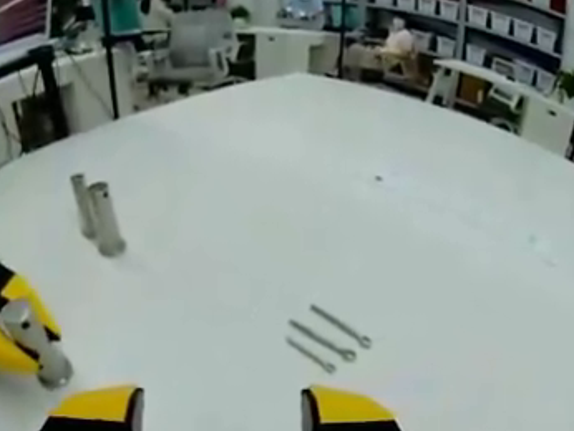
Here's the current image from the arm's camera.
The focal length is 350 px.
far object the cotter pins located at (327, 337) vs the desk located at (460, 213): desk
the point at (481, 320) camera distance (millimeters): 254
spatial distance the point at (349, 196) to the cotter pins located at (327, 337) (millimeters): 206
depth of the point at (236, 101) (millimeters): 724
